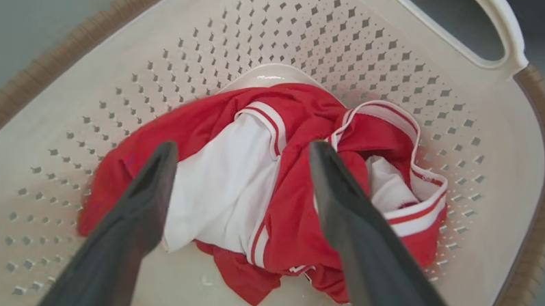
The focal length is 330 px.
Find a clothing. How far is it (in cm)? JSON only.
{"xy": [243, 210], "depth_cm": 22.3}
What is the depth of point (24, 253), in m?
0.186
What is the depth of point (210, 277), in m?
0.258
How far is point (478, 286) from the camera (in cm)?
16.0
